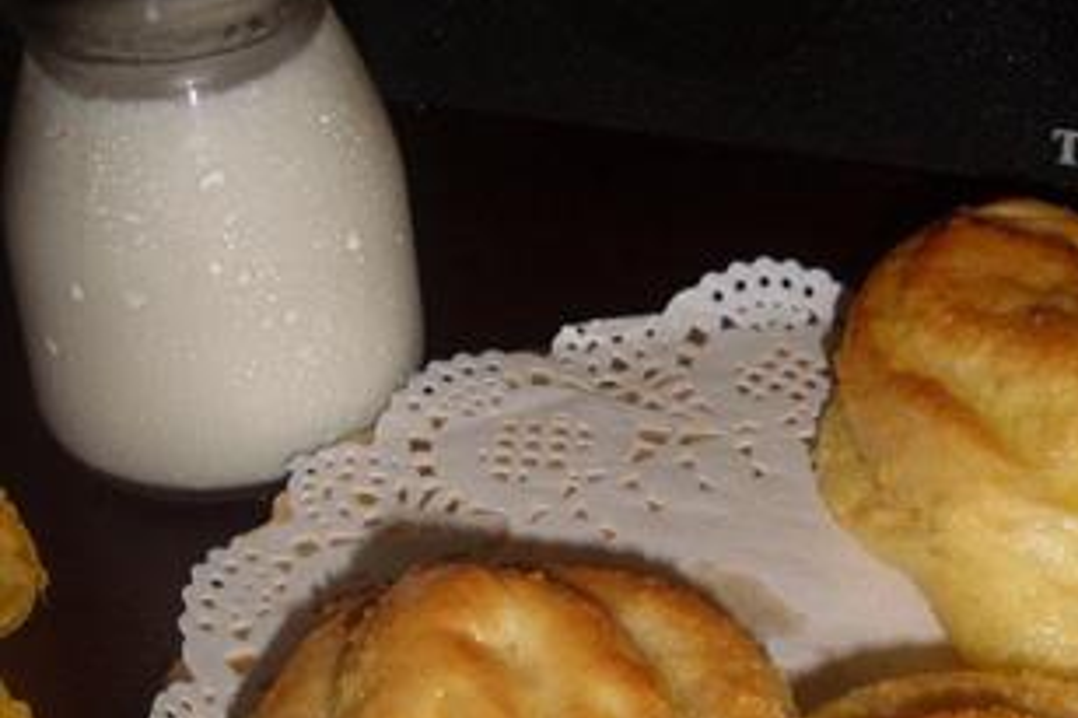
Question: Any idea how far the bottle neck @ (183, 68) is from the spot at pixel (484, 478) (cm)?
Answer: 8.4 centimetres

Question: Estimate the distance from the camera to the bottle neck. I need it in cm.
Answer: 59.4 centimetres

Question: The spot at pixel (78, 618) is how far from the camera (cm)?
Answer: 60.7 centimetres

